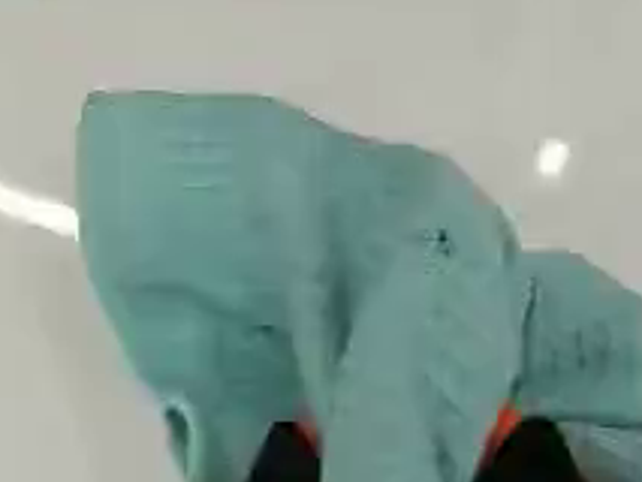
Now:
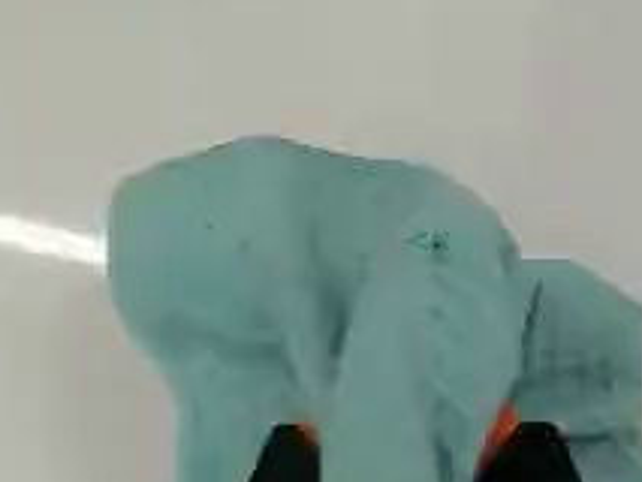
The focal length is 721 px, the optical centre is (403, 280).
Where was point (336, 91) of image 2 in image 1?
[611, 88]
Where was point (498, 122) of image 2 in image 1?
out of view
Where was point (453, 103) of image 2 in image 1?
out of view
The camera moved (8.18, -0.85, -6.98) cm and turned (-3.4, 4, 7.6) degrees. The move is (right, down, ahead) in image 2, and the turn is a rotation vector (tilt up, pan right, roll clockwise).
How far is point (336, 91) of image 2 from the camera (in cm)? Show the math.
Match in image 1: (611, 88)
Lens distortion: small
With the camera's turn undone = (611, 88) rotated by (3.4, -4, -7.6) degrees = (531, 22)
Parallax in x = 531 - 336 = 195 px
Pixels from centre = 531 - 403 = 128 px
Depth = (focal length × move right - pixels from centre × move ahead) / parallax = (721 × 8.18 - 128 × (-6.98)) / 195 = (5897.78 - (-893.44)) / 195 = 6791.22 / 195 = 34.8 cm
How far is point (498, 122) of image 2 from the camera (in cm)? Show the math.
Match in image 1: out of view, so can't triangulate
Estimated depth ≈ 34.0 cm
